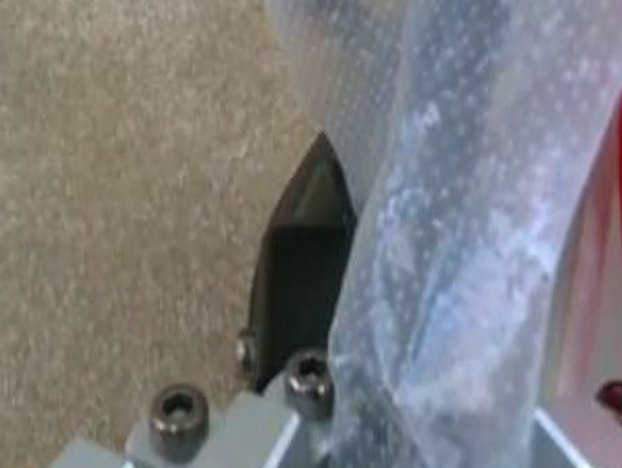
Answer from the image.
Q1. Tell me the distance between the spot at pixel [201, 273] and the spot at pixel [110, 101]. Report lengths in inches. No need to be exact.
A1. The real-world distance between the spot at pixel [201, 273] and the spot at pixel [110, 101] is approximately 4 inches.

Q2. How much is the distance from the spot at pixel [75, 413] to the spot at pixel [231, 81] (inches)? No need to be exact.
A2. A straight line from the spot at pixel [75, 413] to the spot at pixel [231, 81] would be 7 inches long.

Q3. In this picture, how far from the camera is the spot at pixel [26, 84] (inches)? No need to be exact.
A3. From where the picture was taken, the spot at pixel [26, 84] is about 16 inches away.

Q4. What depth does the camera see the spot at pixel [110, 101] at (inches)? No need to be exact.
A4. Seen from the camera, the spot at pixel [110, 101] lies at a depth of 17 inches.

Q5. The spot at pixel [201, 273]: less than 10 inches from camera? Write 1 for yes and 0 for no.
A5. 0

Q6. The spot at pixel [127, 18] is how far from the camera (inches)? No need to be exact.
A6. Measured from the camera, the spot at pixel [127, 18] is 18 inches away.

